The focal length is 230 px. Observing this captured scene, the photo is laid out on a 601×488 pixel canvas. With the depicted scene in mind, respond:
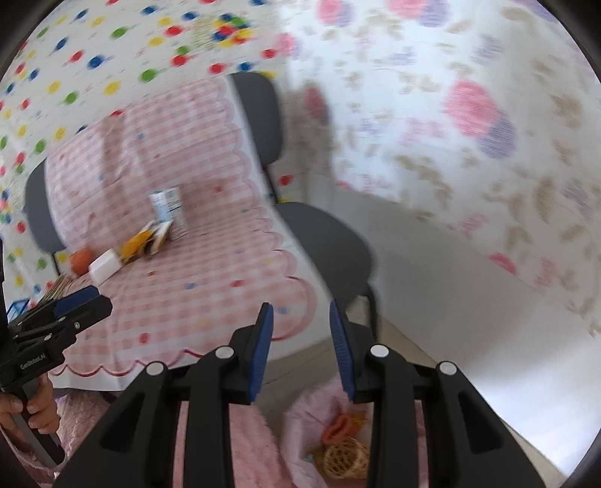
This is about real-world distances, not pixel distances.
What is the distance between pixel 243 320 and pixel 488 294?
1.579 feet

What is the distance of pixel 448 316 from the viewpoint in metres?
0.49

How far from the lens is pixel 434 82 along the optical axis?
292 millimetres

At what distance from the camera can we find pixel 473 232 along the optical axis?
0.36m

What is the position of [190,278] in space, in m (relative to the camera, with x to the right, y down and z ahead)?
(-0.167, 0.038, 0.325)

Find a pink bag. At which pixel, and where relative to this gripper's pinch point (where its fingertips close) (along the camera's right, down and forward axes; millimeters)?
[323, 432], offset (45, 312, 221)

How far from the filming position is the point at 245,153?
0.48 metres

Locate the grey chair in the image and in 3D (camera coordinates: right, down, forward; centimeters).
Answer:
[327,240], at (4.2, -1.9, 35.0)

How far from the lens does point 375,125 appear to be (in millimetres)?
477

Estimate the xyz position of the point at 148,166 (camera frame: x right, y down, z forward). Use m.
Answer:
(-0.341, -0.196, 0.412)

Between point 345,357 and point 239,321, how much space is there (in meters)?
0.19

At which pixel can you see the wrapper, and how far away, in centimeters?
(145,240), 40.3 centimeters

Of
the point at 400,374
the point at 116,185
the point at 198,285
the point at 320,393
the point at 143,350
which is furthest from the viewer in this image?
the point at 116,185

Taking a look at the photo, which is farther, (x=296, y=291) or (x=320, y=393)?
(x=320, y=393)

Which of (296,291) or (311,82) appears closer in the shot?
(296,291)

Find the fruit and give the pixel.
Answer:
(82,261)

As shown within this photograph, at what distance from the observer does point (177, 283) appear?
0.32 m

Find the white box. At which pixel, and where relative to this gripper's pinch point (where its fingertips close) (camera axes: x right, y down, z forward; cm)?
(105, 268), offset (-37.8, -0.6, 20.3)

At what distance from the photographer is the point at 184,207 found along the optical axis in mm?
490

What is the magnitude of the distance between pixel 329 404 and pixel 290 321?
8.74 inches

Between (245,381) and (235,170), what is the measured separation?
1.657 feet

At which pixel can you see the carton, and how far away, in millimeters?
(167,205), 412 millimeters

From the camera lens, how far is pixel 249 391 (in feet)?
0.21
